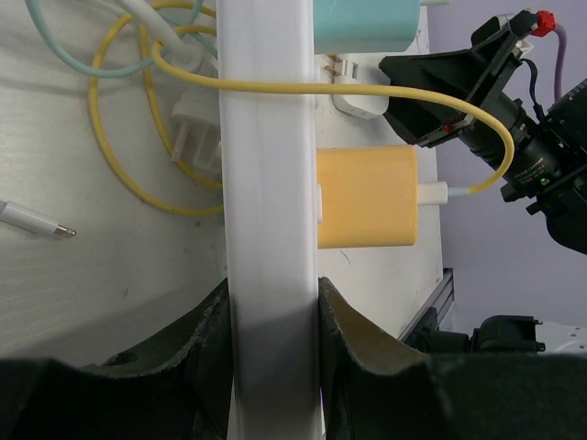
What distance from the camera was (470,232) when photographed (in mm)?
735

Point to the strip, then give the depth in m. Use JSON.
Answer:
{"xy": [271, 182], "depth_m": 0.111}

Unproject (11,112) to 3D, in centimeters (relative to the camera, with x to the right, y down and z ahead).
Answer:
(-9.7, -3.7, 11.9)

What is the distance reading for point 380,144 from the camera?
42.2cm

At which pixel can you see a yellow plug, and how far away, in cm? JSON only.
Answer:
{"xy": [367, 197], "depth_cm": 14.2}

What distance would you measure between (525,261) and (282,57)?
0.75 m

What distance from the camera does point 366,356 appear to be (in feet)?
0.23

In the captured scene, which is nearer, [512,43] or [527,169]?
[512,43]

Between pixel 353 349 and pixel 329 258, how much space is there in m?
0.23

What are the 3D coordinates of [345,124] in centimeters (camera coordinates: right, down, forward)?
(4.4, -9.5, 34.3)

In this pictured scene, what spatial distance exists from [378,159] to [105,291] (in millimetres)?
122

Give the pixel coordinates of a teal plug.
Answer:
[367, 24]

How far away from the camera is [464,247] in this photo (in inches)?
29.32

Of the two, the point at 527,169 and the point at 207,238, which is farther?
the point at 527,169

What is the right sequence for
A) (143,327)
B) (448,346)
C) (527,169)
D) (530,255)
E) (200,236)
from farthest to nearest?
1. (530,255)
2. (448,346)
3. (527,169)
4. (200,236)
5. (143,327)

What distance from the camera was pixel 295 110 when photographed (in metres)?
0.11

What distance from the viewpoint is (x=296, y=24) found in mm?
107

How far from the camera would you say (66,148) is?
0.438ft

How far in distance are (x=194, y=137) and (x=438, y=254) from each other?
61.2 cm

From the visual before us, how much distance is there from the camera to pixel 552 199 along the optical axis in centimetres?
33.9
